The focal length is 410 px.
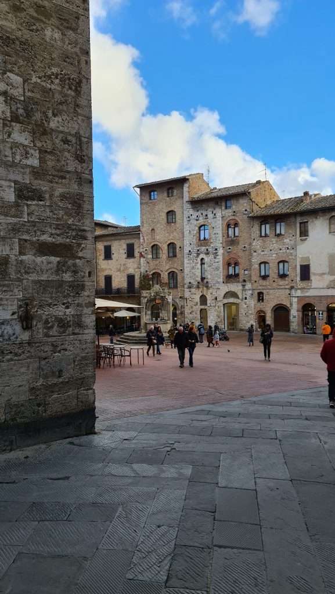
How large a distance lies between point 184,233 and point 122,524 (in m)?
35.9

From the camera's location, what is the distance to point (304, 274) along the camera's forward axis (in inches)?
1300

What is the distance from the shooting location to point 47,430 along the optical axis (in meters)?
5.57

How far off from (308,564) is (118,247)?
40650mm

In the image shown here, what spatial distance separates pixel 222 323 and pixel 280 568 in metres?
34.1

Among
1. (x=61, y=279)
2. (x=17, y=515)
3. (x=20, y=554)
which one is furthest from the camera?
(x=61, y=279)

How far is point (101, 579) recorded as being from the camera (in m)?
2.81

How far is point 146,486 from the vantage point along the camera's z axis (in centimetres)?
420

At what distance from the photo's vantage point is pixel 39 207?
5.46 m

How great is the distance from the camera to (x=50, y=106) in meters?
5.56

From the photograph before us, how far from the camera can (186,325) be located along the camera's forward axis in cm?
2755

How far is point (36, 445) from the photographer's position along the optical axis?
5.43m

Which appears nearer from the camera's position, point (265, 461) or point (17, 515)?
point (17, 515)

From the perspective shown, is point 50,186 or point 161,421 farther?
point 161,421

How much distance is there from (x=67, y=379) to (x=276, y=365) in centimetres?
1113

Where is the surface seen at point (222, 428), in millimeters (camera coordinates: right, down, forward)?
(811, 1964, 6164)

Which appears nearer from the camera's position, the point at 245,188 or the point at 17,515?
the point at 17,515

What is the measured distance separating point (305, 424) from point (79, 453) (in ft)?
11.3

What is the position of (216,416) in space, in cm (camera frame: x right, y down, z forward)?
(84, 203, 705)

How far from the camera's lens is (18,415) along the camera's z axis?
5293 mm

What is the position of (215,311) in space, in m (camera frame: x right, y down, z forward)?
(4.26, 1.32, 37.09)

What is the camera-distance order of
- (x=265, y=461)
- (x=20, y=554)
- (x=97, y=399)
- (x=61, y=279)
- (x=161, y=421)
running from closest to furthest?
(x=20, y=554)
(x=265, y=461)
(x=61, y=279)
(x=161, y=421)
(x=97, y=399)

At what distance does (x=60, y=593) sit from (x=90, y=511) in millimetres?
1018
